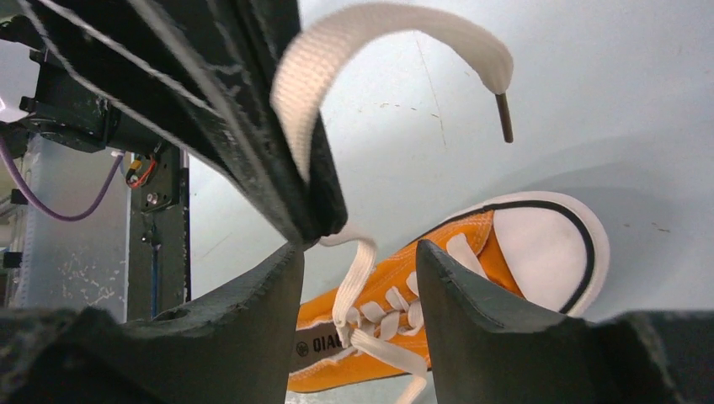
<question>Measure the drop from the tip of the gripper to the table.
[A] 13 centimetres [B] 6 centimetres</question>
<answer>[A] 13 centimetres</answer>
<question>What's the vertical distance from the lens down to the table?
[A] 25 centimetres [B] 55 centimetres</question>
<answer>[A] 25 centimetres</answer>
